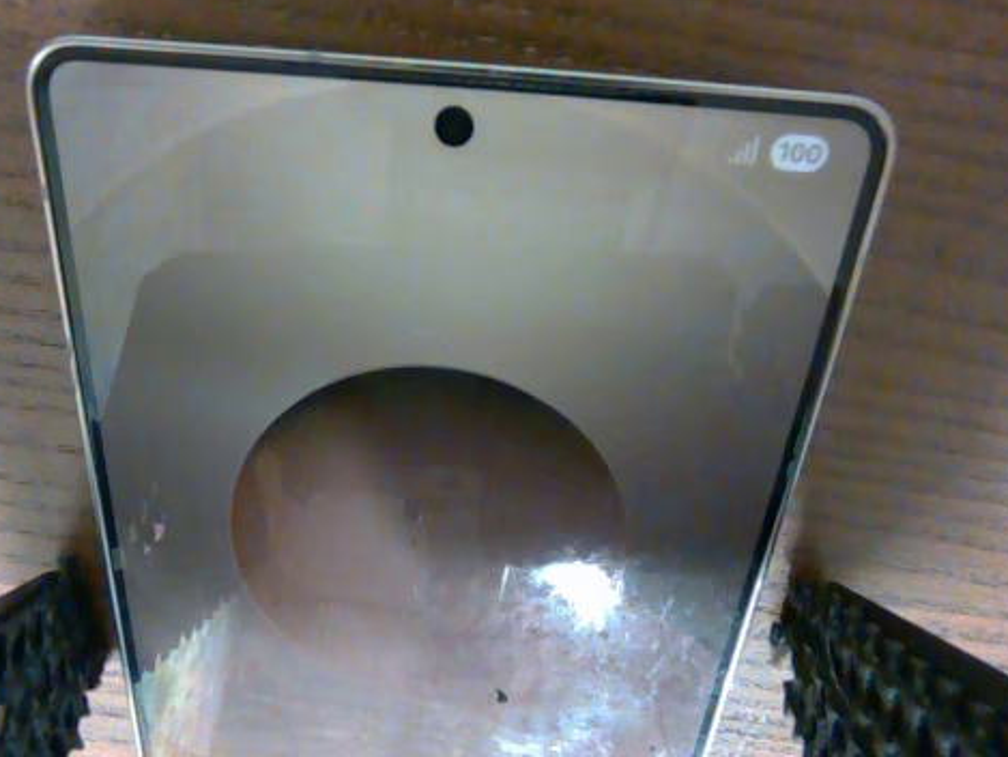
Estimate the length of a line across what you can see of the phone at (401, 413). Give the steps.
True size ≈ 8.0 cm
Opposite edges: (79, 392), (804, 441)
Size in pixels = √((804 − 79)² + (441 − 392)²) = 727 px
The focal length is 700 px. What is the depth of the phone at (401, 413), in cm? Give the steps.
Distance from the camera = focal length × true size ÷ size in pixels = 700 × 8.0 ÷ 727 = 7.7 cm
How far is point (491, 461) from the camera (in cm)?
7.9
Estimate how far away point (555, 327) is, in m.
0.073
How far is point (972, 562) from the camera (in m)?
0.092
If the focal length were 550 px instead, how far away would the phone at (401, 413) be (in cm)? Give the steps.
Distance from the camera = focal length × true size ÷ size in pixels = 550 × 8.0 ÷ 727 = 6.1 cm
